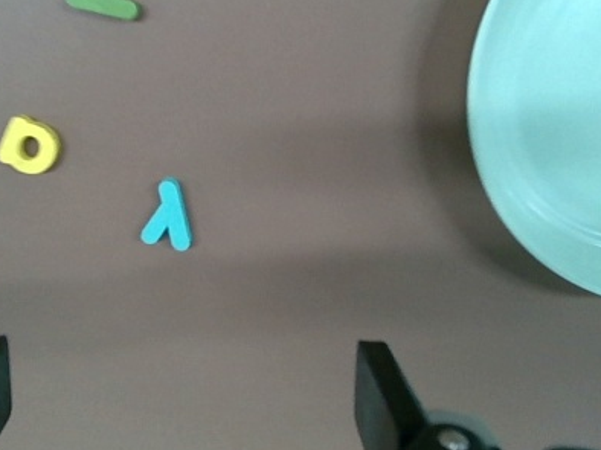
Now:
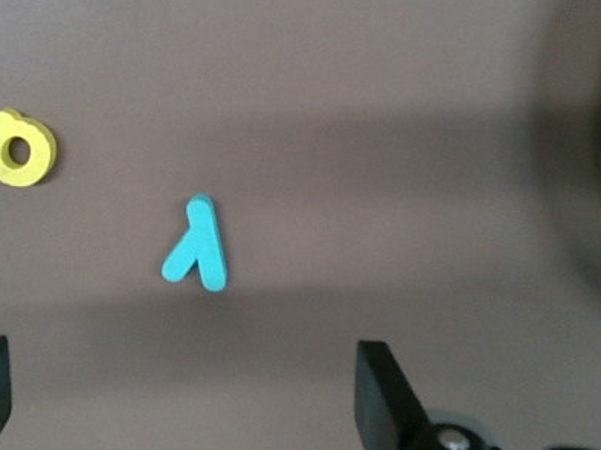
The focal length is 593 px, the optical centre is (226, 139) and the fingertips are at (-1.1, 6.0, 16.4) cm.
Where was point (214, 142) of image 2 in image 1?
[178, 138]
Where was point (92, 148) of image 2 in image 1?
[86, 144]
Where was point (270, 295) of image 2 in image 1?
[225, 254]
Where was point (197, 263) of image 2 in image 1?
[167, 229]
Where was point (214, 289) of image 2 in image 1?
[181, 249]
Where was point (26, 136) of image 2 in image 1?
[36, 135]
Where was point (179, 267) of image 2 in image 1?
[154, 233]
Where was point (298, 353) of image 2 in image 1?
[248, 299]
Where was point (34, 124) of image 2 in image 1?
[42, 126]
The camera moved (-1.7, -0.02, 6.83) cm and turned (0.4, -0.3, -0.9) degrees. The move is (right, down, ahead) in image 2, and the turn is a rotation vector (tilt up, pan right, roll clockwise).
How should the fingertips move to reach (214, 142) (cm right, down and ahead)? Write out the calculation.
Match in image 1: (178, 138)
Lens distortion: small
Without the rotation = (178, 138) rotated by (-0.4, 0.3, 0.9) degrees = (181, 141)
Disparity in x = 181 − 214 = -33 px
Pixels from centre = 181 − 226 = -45 px
Depth = (focal length × move right − pixels from centre × move ahead) / disparity = (593 × (-1.7) − (-45) × 6.83) / (-33) = (-1008.1 − (-307.35)) / (-33) = -700.75 / (-33) = 21.2 cm
Right of the camera = (x − centre x) × depth / focal length = (214 − 226) × 21.2 / 593 = -0.4 cm
Down from the camera = (y − centre y) × depth / focal length = (142 − 139) × 21.2 / 593 = 0.1 cm
Offset = (right, down, depth) − fingertips = (-0.4, 0.1, 21.2) − (-1.1, 6.0, 16.4) = (0.7, -5.9, 4.8) cm
Is that point where the fingertips would close? no
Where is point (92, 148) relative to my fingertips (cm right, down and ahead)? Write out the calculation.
Match in image 1: (86, 144)
Lens distortion: small
Without the rotation = (86, 144) rotated by (-0.4, 0.3, 0.9) degrees = (89, 146)
Disparity in x = 89 − 92 = -3 px, too small to triangulate
Depth by eye ≈ 21.5 cm
Right of the camera = (x − centre x) × depth / focal length = (92 − 226) × 21.5 / 593 = -4.9 cm
Down from the camera = (y − centre y) × depth / focal length = (148 − 139) × 21.5 / 593 = 0.3 cm
Offset = (right, down, depth) − fingertips = (-4.9, 0.3, 21.5) − (-1.1, 6.0, 16.4) = (-3.8, -5.7, 5.1) cm
Is that point where the fingertips would close? no
